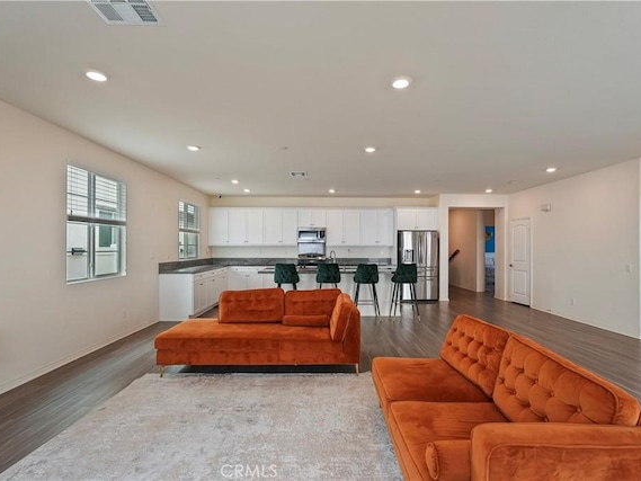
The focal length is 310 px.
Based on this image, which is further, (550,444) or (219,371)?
(219,371)

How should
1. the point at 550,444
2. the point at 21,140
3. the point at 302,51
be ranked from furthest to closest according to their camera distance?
the point at 21,140
the point at 302,51
the point at 550,444

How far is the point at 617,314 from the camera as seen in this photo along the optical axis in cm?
478

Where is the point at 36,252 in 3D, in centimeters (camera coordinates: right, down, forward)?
(-287, 12, 323)

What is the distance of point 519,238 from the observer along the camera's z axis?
7223 millimetres

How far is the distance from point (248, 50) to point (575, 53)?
218 cm

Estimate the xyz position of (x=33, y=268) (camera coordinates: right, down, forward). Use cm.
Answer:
(-287, 28, 319)

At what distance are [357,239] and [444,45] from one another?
6.17 m

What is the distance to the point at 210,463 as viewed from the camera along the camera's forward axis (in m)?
1.96

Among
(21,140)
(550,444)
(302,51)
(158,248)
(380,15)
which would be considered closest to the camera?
(550,444)

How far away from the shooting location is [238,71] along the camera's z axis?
2315mm

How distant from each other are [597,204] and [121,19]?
684 cm

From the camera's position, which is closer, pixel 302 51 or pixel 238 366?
pixel 302 51

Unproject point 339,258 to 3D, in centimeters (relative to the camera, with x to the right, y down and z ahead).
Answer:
(53, 48, 825)

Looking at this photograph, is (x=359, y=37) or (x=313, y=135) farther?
(x=313, y=135)

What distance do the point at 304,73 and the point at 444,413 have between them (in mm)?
2443

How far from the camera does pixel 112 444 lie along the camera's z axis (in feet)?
7.10

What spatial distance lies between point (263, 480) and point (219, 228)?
691 centimetres

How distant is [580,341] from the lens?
4.34 meters

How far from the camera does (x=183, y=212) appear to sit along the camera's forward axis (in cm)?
674

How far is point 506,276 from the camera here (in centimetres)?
763

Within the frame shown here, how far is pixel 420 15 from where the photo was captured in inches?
67.4

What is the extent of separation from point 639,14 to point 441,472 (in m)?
2.58
